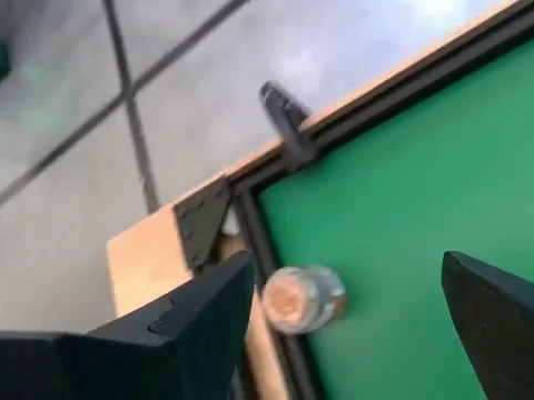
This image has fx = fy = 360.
Query: Can you tell me how I should move the hand, sideways, vertically and forward or back, to get to the lone brown-capped jar, in millimeters?
Result: left 13 millimetres, down 69 millimetres and forward 83 millimetres
